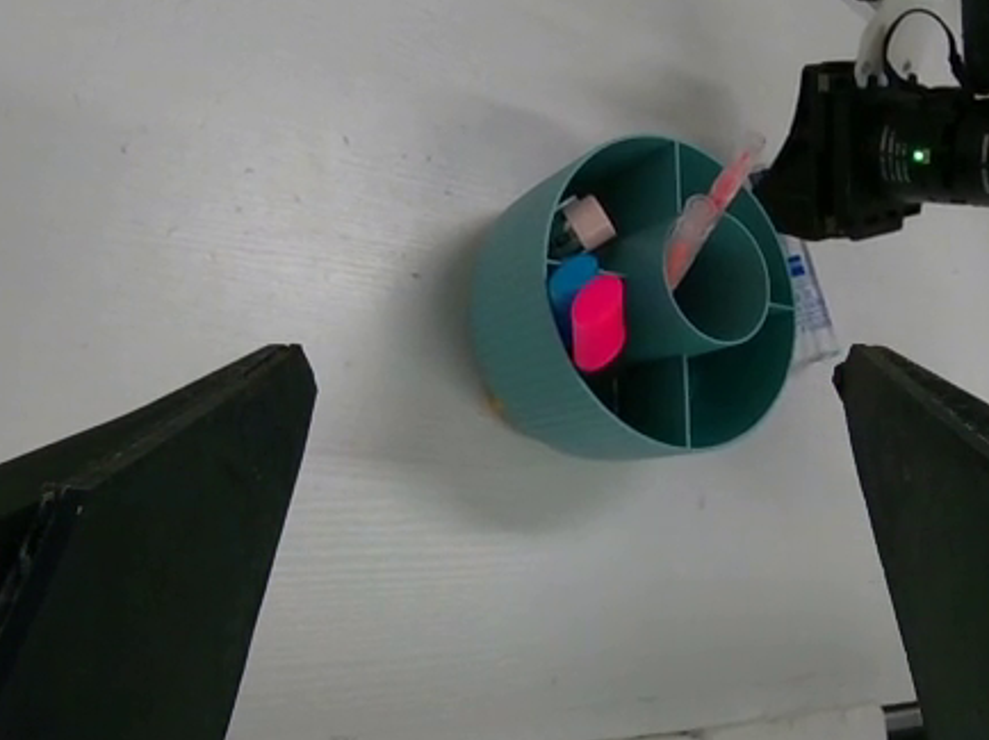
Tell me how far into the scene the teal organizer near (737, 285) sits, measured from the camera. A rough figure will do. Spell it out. four hundred thirteen millimetres
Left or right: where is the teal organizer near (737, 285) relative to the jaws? right
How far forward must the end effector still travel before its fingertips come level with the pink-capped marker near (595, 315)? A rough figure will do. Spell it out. one hundred twenty-three millimetres
